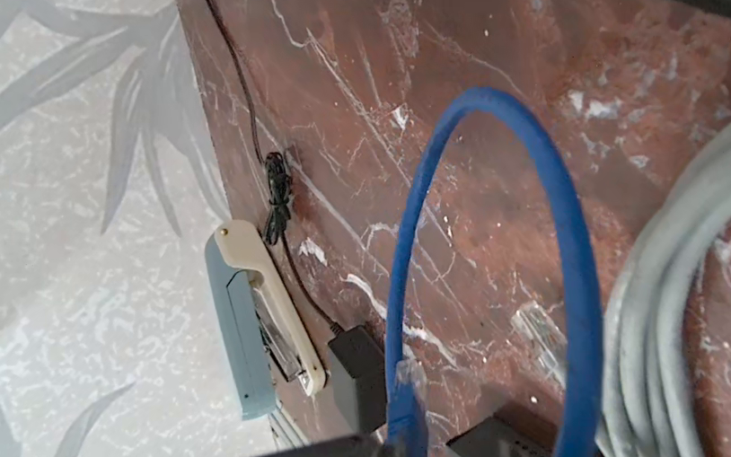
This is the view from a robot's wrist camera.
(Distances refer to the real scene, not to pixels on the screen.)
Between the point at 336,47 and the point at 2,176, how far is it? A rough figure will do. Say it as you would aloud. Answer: Four hundred thirty-three millimetres
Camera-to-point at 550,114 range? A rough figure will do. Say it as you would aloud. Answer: One hundred eighty-five millimetres
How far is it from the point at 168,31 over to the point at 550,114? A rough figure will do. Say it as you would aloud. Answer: Five hundred twenty-eight millimetres
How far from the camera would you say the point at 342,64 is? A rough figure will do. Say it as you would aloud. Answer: Three hundred three millimetres
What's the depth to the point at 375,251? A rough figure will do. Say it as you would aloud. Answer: Three hundred forty-six millimetres
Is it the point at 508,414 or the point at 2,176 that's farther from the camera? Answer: The point at 2,176
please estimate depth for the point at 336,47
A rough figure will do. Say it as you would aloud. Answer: Three hundred two millimetres
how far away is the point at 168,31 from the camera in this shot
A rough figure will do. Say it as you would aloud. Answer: Six hundred twenty-one millimetres
